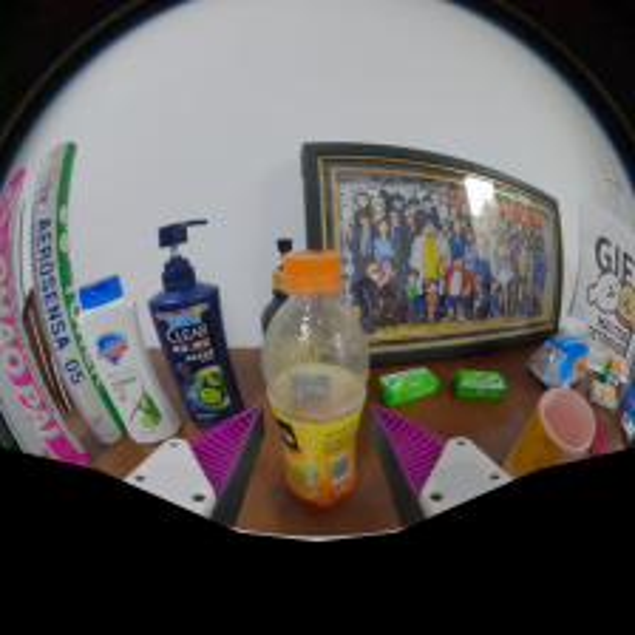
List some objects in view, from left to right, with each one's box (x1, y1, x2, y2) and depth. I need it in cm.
- white lotion bottle: [77, 275, 181, 442], 18.4 cm
- dark blue pump bottle: [147, 221, 244, 428], 21.6 cm
- orange juice bottle: [261, 252, 369, 507], 12.5 cm
- black bottle: [261, 238, 292, 335], 27.3 cm
- framed group picture: [300, 145, 561, 366], 36.1 cm
- green soap packet: [377, 366, 439, 405], 31.0 cm
- green soap packet: [454, 369, 507, 400], 30.1 cm

